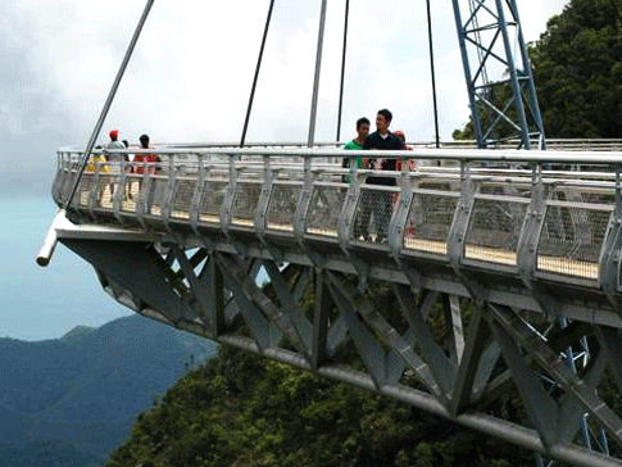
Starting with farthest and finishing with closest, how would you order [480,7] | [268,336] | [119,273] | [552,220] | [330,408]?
[330,408], [480,7], [119,273], [268,336], [552,220]

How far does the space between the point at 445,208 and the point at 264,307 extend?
6.81 metres

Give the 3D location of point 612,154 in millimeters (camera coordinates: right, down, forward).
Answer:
(2521, -660, 14073)

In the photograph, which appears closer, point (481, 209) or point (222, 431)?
point (481, 209)

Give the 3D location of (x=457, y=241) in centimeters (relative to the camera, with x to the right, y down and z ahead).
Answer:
(146, 8, 1677)

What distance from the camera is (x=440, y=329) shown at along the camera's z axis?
152 ft

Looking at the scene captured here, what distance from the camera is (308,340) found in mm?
23427

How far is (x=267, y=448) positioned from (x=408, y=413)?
29.6 feet

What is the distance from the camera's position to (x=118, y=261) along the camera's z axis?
96.7 feet

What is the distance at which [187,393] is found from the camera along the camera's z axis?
65.9 m

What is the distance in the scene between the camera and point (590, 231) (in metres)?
14.8

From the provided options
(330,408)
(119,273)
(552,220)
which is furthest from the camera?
(330,408)

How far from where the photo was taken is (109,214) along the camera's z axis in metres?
29.6

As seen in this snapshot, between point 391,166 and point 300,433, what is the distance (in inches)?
1274

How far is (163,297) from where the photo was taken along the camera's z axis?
2942 cm

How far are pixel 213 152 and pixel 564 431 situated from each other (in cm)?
939

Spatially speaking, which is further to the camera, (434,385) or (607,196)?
(434,385)

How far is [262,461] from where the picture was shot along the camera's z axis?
53.9m

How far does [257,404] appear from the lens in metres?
58.4

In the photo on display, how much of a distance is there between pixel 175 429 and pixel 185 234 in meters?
38.8

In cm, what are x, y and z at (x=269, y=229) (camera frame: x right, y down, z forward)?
(-55, -6, 2238)

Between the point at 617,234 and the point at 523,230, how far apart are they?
1.41m

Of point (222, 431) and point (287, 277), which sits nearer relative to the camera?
point (287, 277)
